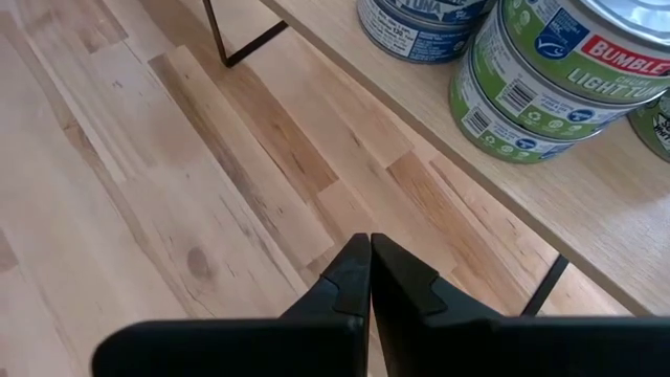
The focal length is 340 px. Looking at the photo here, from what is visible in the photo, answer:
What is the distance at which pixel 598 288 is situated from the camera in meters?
0.337

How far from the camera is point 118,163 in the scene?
327mm

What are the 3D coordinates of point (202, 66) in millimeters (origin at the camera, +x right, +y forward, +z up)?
(-154, 373, 135)

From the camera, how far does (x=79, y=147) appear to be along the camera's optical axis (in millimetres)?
328

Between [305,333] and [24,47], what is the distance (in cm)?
49.2

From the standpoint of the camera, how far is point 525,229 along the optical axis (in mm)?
349

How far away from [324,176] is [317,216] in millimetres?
42

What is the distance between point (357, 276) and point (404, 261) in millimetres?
15

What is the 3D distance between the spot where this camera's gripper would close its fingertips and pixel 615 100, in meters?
0.102

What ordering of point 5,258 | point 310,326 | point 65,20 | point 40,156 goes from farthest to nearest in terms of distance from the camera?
point 65,20
point 40,156
point 5,258
point 310,326

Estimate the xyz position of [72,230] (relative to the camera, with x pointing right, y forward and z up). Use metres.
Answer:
(-0.241, 0.301, -0.037)

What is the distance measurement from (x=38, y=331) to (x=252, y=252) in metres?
0.177

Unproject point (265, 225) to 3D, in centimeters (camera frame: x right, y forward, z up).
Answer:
(-7.2, 32.2, -3.4)

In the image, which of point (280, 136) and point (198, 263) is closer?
point (198, 263)

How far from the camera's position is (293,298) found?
0.994 ft

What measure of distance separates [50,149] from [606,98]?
427 mm

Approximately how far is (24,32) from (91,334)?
12.97 inches

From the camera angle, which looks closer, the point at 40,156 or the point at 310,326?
the point at 310,326

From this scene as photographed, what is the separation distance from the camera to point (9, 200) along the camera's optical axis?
304 millimetres

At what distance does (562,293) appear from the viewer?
1.087ft

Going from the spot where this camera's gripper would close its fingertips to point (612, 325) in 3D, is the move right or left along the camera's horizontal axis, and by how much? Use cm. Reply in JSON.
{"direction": "right", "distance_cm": 1.8}

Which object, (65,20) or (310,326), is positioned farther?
(65,20)

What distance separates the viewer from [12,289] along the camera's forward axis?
28.0 centimetres

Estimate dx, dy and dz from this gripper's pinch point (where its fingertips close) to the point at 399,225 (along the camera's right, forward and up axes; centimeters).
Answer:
(4.6, 22.8, -1.7)

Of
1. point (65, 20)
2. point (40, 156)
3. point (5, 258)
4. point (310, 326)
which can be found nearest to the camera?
point (310, 326)

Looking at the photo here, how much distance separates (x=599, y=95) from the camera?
121 mm

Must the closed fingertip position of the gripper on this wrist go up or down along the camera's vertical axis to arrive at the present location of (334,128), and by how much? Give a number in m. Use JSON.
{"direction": "up", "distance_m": 0.084}
